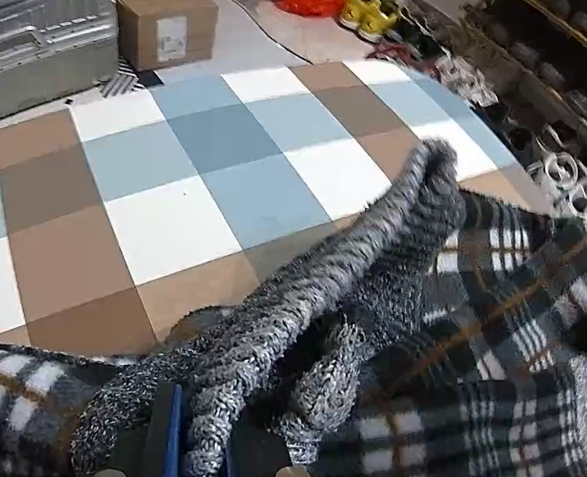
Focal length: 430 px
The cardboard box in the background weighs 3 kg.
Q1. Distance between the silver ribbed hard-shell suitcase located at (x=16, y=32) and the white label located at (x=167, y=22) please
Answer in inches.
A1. 14.9

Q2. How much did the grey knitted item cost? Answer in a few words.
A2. Can't tell from the photo.

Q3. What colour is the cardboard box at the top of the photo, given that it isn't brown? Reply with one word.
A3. Brown

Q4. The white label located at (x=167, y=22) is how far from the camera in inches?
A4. 39.1

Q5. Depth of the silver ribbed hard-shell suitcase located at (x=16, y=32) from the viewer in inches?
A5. 29.9

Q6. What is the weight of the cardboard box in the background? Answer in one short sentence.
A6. The cardboard box weighs 3 kg.

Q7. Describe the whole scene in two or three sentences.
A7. A grey knitted item is at the gripper, resting with a dark plaid fabric on a surface patterned with brown, blue and white checks. Behind it are a cardboard box and a silvery ribbed case on the floor. Shoes and shelving run along the right side.

